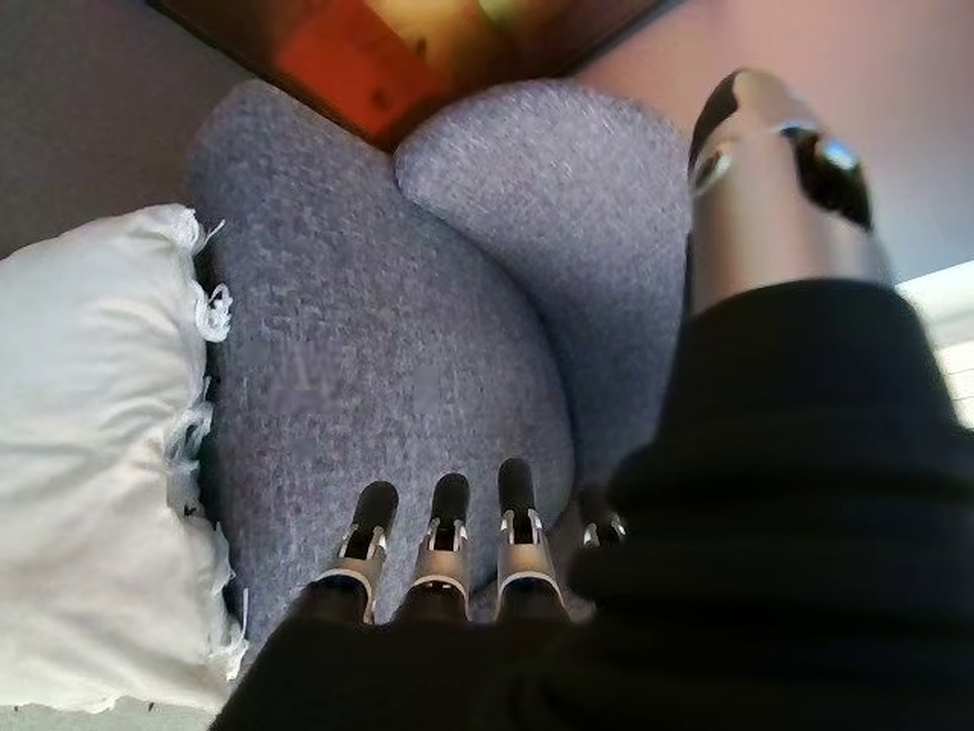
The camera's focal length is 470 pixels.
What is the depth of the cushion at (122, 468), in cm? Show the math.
True span ≈ 36.9 cm
Edges: (122, 217), (122, 695)
Span in pixels = 695 - 217 = 478 px
Depth = focal length × true span / span in pixels = 470 × 36.9 / 478 = 36.3 cm
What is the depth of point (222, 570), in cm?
39.4
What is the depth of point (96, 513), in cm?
33.1
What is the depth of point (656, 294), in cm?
81.0
